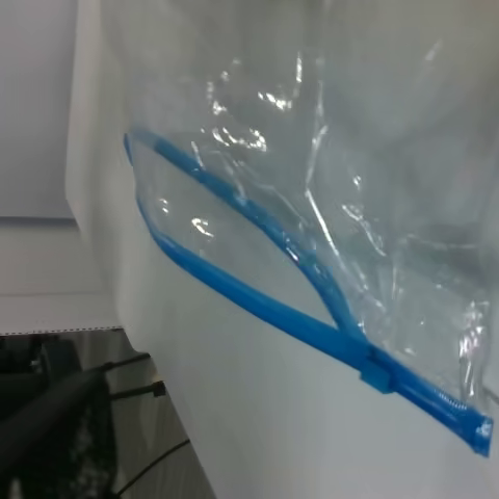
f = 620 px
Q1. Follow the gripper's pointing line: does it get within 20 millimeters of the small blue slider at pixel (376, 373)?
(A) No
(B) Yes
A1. (A)

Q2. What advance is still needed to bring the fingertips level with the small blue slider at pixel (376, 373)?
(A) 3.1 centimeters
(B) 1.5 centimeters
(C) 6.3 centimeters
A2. (C)

